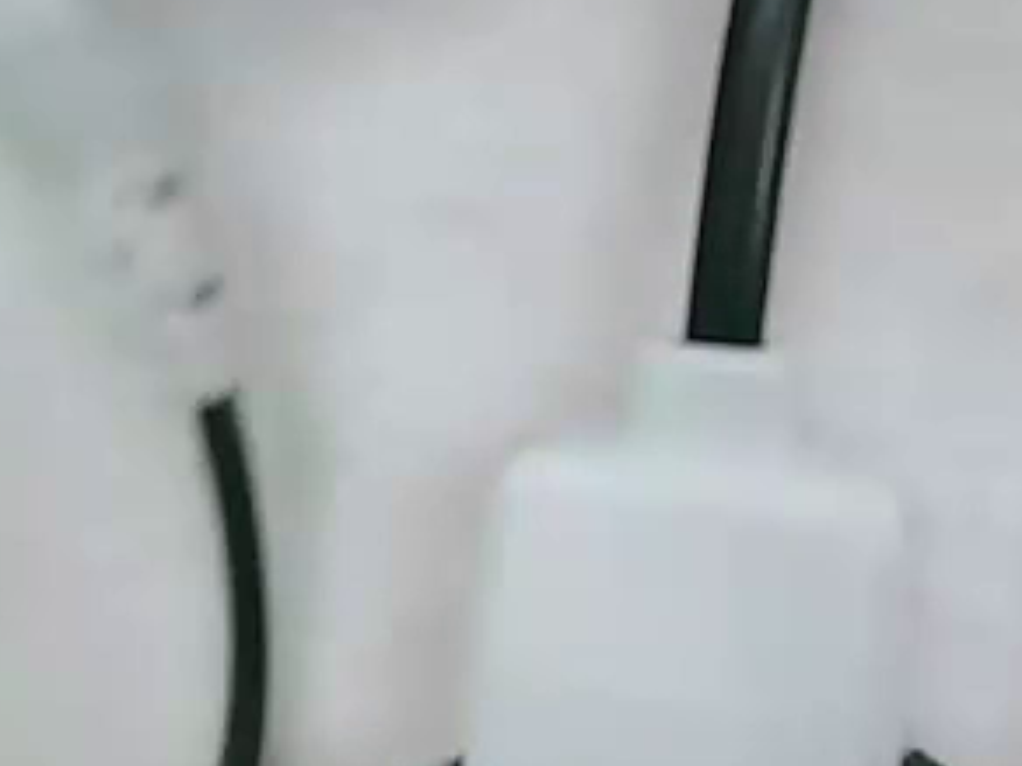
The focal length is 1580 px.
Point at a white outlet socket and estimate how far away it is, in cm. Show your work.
Location: (673, 673)
Endpoints: (467, 723), (899, 759)
Size in the image = √((899 - 467)² + (759 - 723)²) = 433 px
Actual size ≈ 2.8 cm
Depth = focal length · actual size / size in the image = 1580 · 2.8 / 433 = 10.2 cm
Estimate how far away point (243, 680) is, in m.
0.128
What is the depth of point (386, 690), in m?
0.128
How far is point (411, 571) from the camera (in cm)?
12.5
